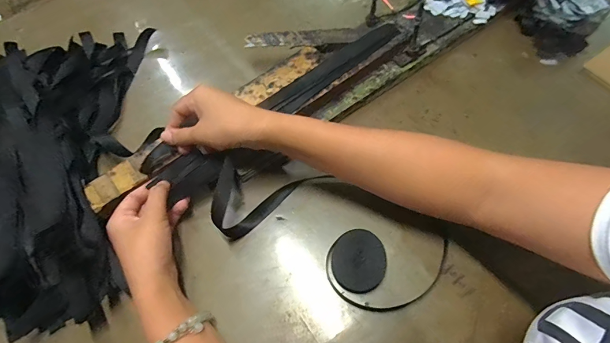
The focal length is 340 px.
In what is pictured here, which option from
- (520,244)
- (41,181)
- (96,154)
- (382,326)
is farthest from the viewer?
(96,154)

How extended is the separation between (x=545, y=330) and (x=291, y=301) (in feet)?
0.709

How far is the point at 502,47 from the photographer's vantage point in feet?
1.608

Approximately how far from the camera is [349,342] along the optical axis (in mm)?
334

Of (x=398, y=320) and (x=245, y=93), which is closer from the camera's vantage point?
(x=398, y=320)

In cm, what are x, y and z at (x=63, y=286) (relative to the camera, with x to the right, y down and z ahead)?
(-23.9, 11.4, 34.2)

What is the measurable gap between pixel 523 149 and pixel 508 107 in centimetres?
6.5

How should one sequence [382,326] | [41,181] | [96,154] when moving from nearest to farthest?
[382,326], [41,181], [96,154]

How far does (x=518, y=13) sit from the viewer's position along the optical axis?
1.654 feet

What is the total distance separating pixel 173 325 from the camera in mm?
296

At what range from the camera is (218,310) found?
0.347 meters

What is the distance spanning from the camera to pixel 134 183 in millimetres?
376

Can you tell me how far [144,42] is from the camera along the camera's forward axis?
0.528 metres

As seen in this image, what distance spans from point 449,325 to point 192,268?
0.268 meters

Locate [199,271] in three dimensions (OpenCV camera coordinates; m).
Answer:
(-0.113, 0.107, 0.368)

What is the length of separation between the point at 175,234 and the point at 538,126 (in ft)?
1.540

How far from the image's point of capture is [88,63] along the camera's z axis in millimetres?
496

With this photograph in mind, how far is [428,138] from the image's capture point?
30.4 centimetres

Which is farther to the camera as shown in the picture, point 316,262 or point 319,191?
point 319,191

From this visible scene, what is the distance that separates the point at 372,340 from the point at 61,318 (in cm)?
31.3

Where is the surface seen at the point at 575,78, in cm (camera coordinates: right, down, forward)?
(36.5, -12.5, 46.2)

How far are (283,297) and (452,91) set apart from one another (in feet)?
1.134

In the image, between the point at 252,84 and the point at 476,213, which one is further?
the point at 252,84
